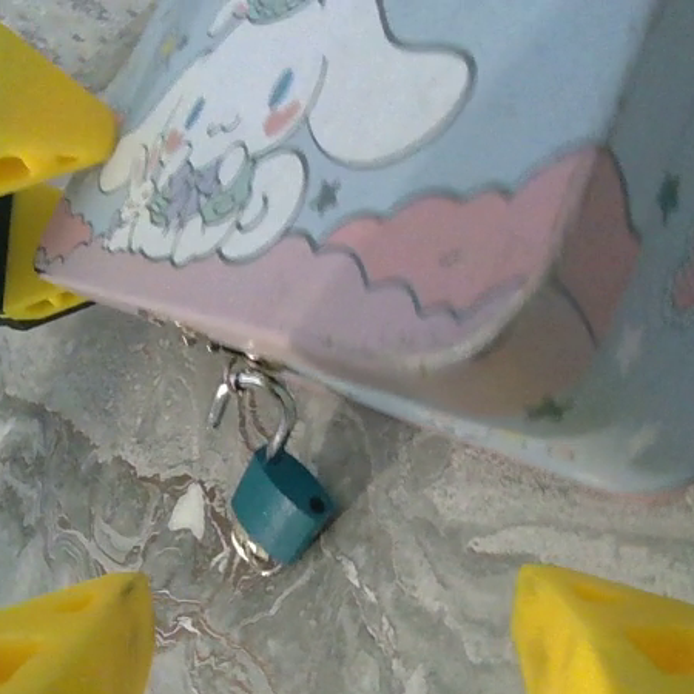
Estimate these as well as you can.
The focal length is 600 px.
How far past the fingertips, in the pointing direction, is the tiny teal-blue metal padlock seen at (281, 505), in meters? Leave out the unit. 0.053
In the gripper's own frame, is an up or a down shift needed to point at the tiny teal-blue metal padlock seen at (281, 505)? down
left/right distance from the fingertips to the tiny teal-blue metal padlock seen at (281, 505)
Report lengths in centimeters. 1.2 to the left
